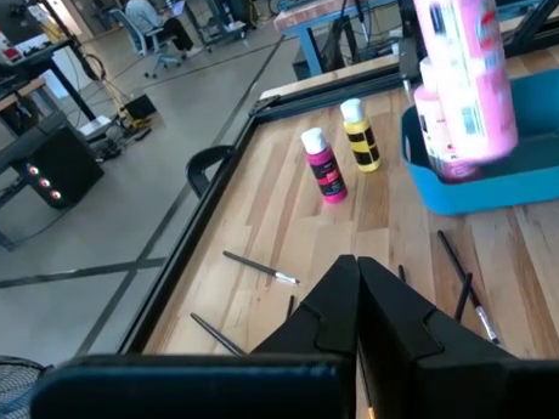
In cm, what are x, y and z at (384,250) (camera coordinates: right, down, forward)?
(11.4, 4.5, 41.5)

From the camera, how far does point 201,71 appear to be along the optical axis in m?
5.305

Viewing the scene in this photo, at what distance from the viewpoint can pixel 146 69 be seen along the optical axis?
584.6 centimetres

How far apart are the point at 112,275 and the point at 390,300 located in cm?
243.5

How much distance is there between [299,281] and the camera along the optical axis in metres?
0.434

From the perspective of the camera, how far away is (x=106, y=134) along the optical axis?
4.196 metres

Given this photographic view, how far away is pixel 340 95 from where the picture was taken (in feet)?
2.485

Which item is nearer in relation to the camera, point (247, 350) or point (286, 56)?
point (247, 350)

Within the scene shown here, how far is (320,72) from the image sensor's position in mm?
1796

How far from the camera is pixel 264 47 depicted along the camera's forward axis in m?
5.071

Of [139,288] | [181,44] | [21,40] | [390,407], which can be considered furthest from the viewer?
[181,44]

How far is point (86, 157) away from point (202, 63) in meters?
2.556

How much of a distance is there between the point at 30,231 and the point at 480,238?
3571 mm

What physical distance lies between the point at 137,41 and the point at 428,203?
5.975 metres

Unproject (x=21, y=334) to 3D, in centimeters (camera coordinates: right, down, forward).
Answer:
(-133.5, 65.2, 217.8)

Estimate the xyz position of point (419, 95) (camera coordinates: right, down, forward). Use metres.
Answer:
(0.131, -0.107, 0.355)

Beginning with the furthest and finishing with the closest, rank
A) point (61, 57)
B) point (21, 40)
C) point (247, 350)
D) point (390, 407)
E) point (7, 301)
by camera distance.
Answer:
point (61, 57), point (21, 40), point (7, 301), point (247, 350), point (390, 407)

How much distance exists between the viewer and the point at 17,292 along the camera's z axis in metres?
2.559

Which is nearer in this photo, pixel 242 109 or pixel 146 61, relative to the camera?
pixel 242 109

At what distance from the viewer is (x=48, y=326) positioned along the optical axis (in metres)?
2.141

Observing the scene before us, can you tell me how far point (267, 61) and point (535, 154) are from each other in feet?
14.617

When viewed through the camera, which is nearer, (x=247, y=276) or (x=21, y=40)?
(x=247, y=276)

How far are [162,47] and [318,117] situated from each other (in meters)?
5.589
